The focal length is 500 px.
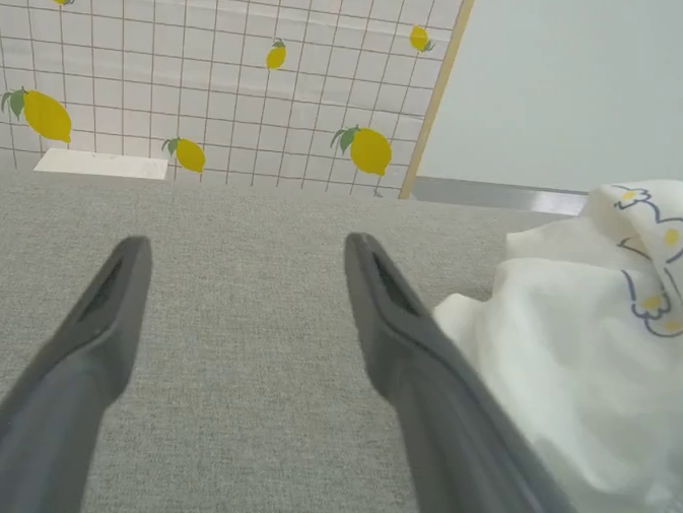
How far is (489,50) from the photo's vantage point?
3.499 ft

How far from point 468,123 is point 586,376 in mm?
1022

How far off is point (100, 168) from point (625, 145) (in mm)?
1172

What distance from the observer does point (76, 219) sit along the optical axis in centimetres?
30.4

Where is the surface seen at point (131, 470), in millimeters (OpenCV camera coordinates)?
(-80, 83, 184)

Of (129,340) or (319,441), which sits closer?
(129,340)

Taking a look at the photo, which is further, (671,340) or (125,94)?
(125,94)

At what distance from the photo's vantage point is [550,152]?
49.15 inches

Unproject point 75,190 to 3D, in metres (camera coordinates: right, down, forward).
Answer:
(-0.197, -0.049, 0.336)

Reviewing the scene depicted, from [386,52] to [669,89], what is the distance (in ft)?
2.427

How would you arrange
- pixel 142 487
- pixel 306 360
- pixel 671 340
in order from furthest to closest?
1. pixel 306 360
2. pixel 671 340
3. pixel 142 487

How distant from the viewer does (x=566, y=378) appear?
210mm

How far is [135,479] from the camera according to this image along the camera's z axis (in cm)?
18.1

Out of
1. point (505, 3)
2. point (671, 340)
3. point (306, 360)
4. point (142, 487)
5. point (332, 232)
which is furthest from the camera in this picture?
point (505, 3)

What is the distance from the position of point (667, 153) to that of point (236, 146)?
104.3 cm

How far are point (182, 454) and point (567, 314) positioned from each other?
16.3cm

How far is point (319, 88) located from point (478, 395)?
2.744 feet

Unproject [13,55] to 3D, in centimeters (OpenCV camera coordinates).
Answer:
(-52.9, -32.9, 69.3)

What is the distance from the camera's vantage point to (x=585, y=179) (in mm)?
1304

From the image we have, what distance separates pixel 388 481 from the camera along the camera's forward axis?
21.4 cm

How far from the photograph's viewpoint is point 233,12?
743mm

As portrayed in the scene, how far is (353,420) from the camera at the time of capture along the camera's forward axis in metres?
0.232

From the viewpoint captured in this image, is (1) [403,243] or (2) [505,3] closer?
(1) [403,243]
